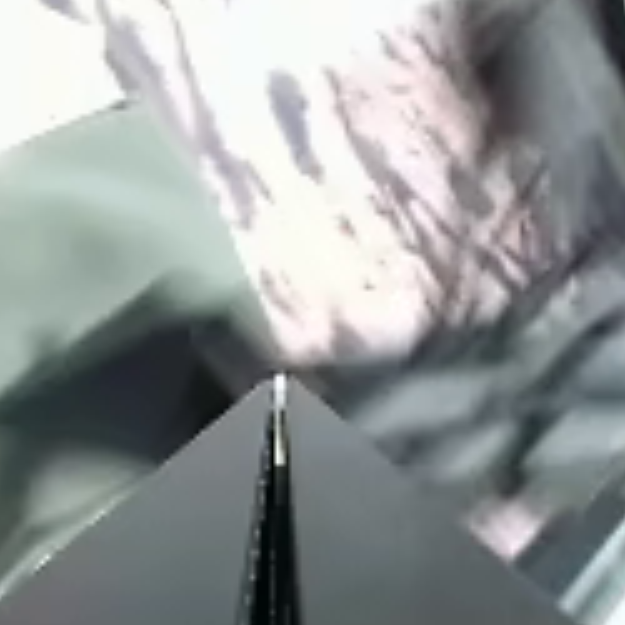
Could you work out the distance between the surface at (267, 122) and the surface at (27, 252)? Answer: 7.0 inches
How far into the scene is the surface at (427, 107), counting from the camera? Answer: 29.9 inches
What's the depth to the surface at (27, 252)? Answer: 21.6 inches
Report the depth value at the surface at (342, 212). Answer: 27.2 inches
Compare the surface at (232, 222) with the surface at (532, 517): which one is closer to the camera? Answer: The surface at (232, 222)
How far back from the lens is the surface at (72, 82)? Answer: 23.2 inches
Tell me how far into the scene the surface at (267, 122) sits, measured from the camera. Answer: 26.3 inches
